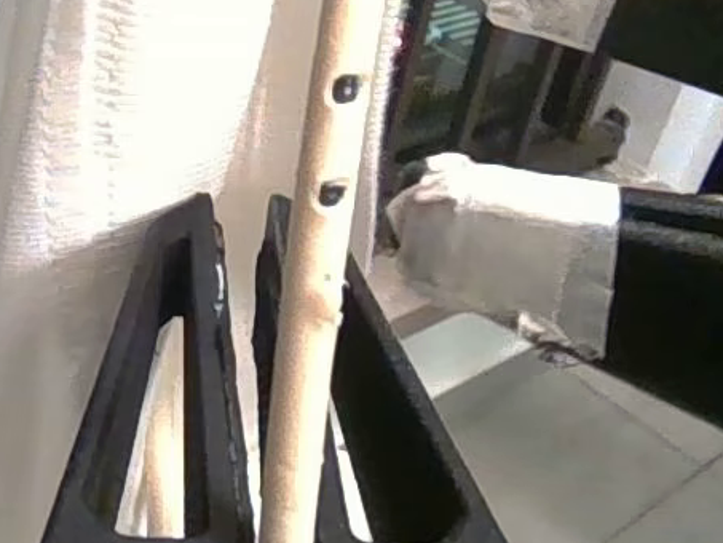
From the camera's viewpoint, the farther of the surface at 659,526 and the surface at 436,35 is the surface at 659,526.
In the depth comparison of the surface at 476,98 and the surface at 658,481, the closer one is the surface at 476,98.
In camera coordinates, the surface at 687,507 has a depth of 1.40 m.
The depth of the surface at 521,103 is 1.29 m.
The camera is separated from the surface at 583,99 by 1.38 m.
